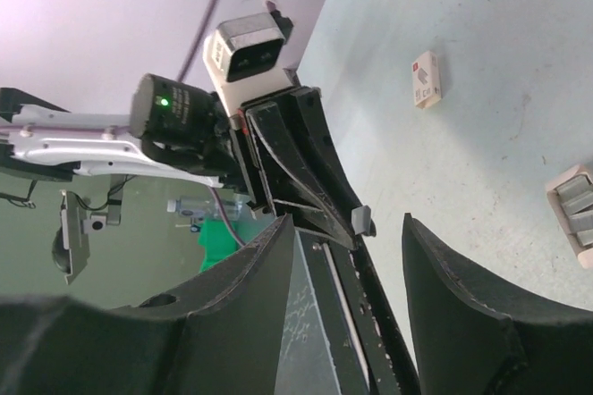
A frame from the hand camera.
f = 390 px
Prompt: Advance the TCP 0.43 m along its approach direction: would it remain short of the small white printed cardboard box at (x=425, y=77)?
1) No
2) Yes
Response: 1

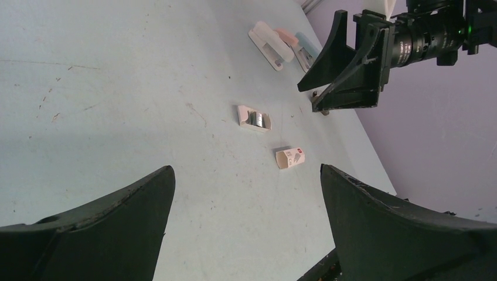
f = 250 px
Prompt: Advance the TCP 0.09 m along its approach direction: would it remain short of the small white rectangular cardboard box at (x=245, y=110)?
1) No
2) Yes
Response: 2

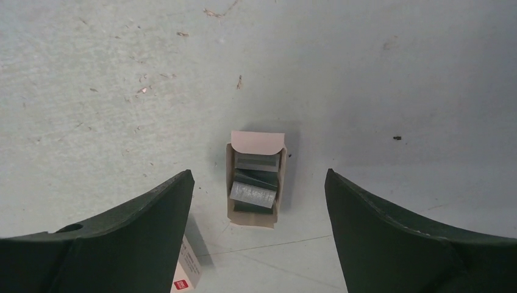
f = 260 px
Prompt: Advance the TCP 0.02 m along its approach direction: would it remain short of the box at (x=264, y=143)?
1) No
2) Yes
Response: 1

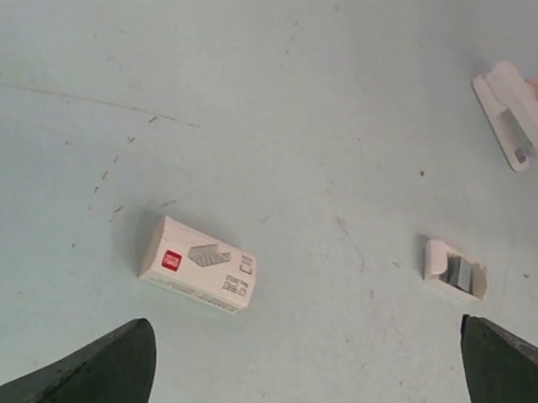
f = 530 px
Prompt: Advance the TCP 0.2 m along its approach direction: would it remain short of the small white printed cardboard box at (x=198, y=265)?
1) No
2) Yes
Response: 1

